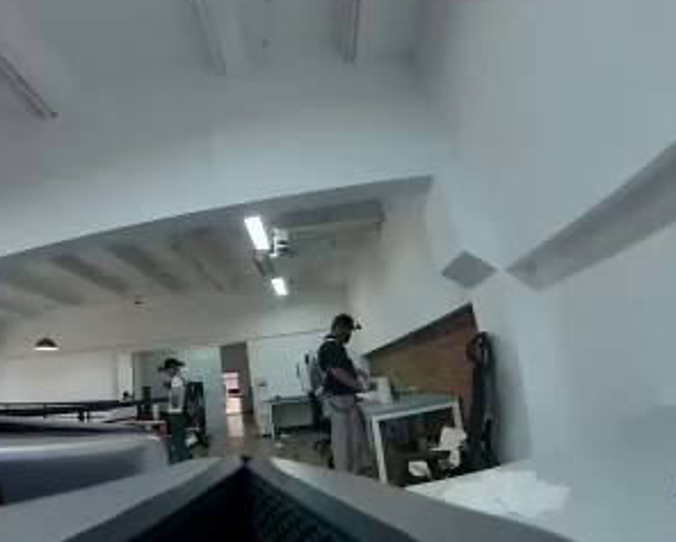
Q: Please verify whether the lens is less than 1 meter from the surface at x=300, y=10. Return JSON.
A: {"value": false}
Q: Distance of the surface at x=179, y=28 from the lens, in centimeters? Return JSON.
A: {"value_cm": 179}
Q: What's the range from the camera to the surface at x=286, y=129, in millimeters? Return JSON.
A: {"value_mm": 2015}
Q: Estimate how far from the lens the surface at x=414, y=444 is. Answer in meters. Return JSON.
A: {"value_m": 3.83}
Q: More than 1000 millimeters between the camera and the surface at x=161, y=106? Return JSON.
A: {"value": true}
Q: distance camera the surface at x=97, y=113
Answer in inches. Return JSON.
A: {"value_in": 79}
